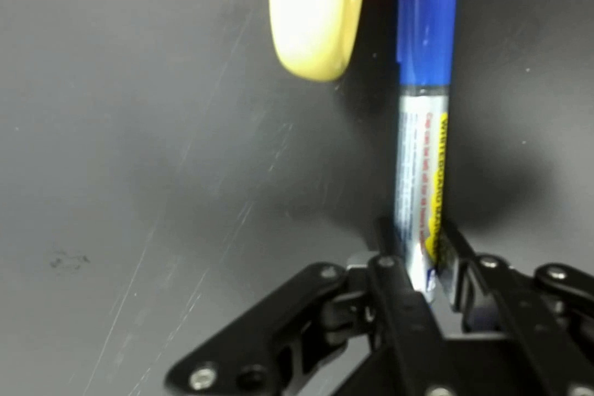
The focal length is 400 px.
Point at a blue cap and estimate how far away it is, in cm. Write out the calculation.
Pixel: (426, 15)
Edge pixels: (397, 41), (452, 43)
Size in pixels = √((452 - 397)² + (43 - 41)²) = 55 px
True size ≈ 1.9 cm
Depth = focal length × true size / size in pixels = 400 × 1.9 / 55 = 13.8 cm
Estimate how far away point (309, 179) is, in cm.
16.8
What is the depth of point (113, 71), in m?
0.159
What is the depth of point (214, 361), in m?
0.086
